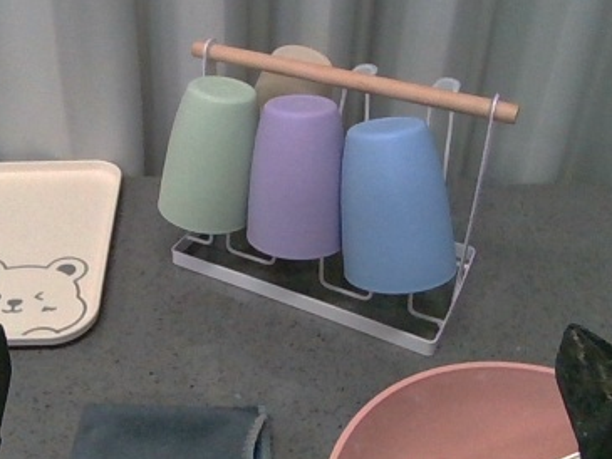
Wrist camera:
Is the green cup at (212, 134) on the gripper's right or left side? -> My answer: left.
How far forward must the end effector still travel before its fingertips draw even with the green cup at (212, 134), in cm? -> Approx. 37 cm.
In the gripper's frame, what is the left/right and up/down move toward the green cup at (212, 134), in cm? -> It's 1 cm to the left and 14 cm down in the gripper's frame.
